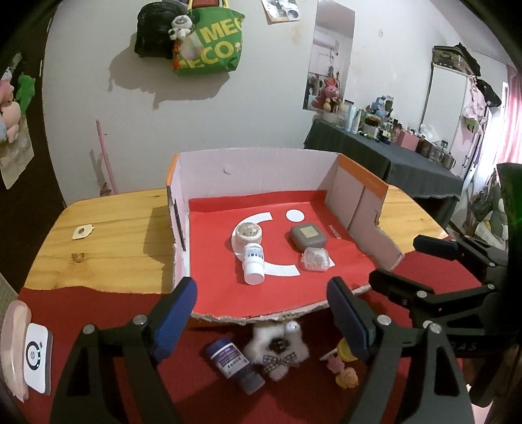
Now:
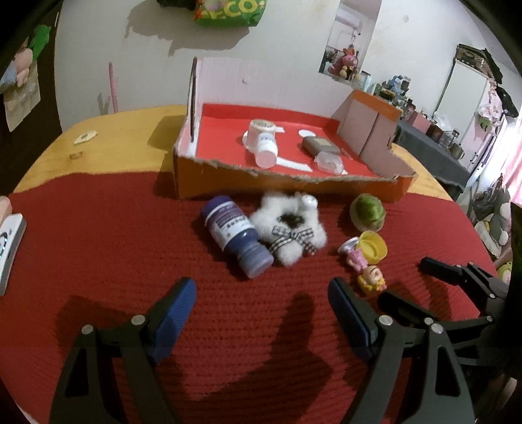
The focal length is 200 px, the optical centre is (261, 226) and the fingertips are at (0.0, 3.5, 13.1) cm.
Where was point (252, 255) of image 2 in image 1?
[248, 384]
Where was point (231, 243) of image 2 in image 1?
[232, 377]
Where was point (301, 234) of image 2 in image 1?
[286, 359]
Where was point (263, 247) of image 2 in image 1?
[256, 375]
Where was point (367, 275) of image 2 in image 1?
[342, 378]
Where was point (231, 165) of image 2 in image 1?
[222, 319]
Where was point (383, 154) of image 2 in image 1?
[370, 232]
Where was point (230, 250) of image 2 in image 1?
[232, 381]
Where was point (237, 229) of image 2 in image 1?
[236, 369]
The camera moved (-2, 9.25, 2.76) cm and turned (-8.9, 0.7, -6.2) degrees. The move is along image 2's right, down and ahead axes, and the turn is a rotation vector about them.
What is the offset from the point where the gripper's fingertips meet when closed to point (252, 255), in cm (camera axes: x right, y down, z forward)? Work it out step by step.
In image 1: (248, 384)
Lens distortion: too large to triangulate
Depth ≈ 12.2 cm
Right of the camera = (x − centre x) × depth ÷ focal length = (252 − 261) × 12.2 ÷ 200 = -0.5 cm
Down from the camera = (y − centre y) × depth ÷ focal length = (255 − 226) × 12.2 ÷ 200 = 1.8 cm
From the fingertips = (right, down, depth) − fingertips = (-0.5, 1.8, 12.2) − (0.0, 3.5, 13.1) = (-0.5, -1.7, -0.9) cm
If I closed now, would that point be between the fingertips? no
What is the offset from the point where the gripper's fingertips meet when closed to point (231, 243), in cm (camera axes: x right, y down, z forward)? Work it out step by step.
In image 1: (232, 377)
Lens distortion: too large to triangulate
Depth ≈ 12.4 cm
Right of the camera = (x − centre x) × depth ÷ focal length = (231 − 261) × 12.4 ÷ 200 = -1.9 cm
Down from the camera = (y − centre y) × depth ÷ focal length = (243 − 226) × 12.4 ÷ 200 = 1.1 cm
From the fingertips = (right, down, depth) − fingertips = (-1.9, 1.1, 12.4) − (0.0, 3.5, 13.1) = (-1.9, -2.4, -0.7) cm
If I closed now, would that point be between the fingertips? no
